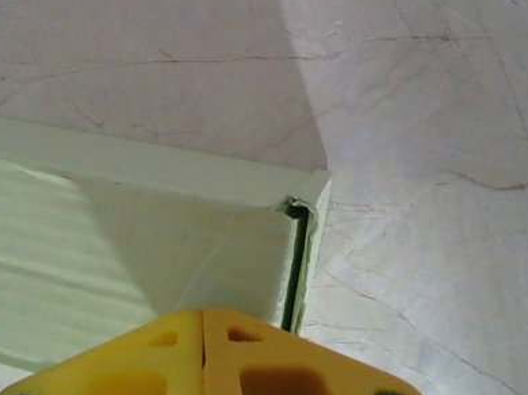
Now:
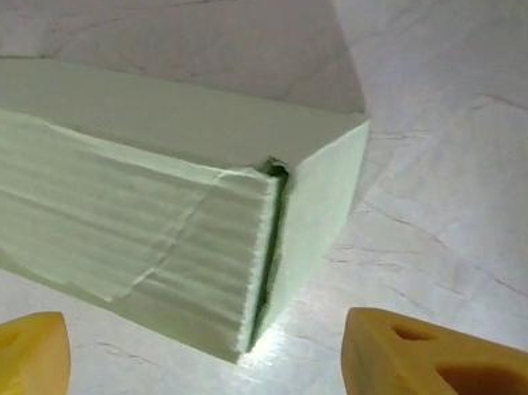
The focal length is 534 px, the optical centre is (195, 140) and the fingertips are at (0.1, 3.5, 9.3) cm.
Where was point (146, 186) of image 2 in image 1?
[150, 234]
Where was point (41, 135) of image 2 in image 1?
[17, 184]
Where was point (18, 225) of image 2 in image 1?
out of view
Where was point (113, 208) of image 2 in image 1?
[105, 264]
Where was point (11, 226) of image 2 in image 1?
out of view
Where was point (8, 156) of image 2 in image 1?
out of view
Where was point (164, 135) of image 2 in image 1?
[165, 186]
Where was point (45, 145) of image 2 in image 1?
[21, 195]
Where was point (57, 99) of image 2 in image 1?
[28, 144]
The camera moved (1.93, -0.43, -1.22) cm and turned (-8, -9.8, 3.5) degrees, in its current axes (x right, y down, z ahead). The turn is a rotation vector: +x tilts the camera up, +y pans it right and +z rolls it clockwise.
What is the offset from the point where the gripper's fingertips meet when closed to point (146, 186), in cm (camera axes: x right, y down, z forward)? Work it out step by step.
In image 1: (150, 234)
Lens distortion: small
Without the rotation = (150, 234) rotated by (8, 9.8, -3.5) degrees = (245, 158)
Shift in x = 245 - 146 = 99 px
Pixels from centre = 245 - 195 = 50 px
Depth = (focal length × move right - pixels from centre × move ahead) / shift = (534 × 1.93 - 50 × (-1.22)) / 99 = (1030.62 - (-61)) / 99 = 1091.62 / 99 = 11.0 cm
Right of the camera = (x - centre x) × depth / focal length = (146 - 195) × 11.0 / 534 = -1.0 cm
Down from the camera = (y - centre y) × depth / focal length = (186 - 140) × 11.0 / 534 = 0.9 cm
Offset = (right, down, depth) - fingertips = (-1.0, 0.9, 11.0) - (0.1, 3.5, 9.3) = (-1.1, -2.6, 1.7) cm
Between the fingers? no
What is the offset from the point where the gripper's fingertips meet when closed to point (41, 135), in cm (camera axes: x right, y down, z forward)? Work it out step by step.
In image 1: (17, 184)
Lens distortion: small
Without the rotation = (17, 184) rotated by (8, 9.8, -3.5) degrees = (115, 117)
Shift in x = 115 - 41 = 74 px
Pixels from centre = 115 - 195 = -80 px
Depth = (focal length × move right - pixels from centre × move ahead) / shift = (534 × 1.93 - (-80) × (-1.22)) / 74 = (1030.62 - 97.6) / 74 = 933.02 / 74 = 12.6 cm
Right of the camera = (x - centre x) × depth / focal length = (41 - 195) × 12.6 / 534 = -3.6 cm
Down from the camera = (y - centre y) × depth / focal length = (135 - 140) × 12.6 / 534 = -0.1 cm
Offset = (right, down, depth) - fingertips = (-3.6, -0.1, 12.6) - (0.1, 3.5, 9.3) = (-3.7, -3.6, 3.3) cm
Between the fingers? no
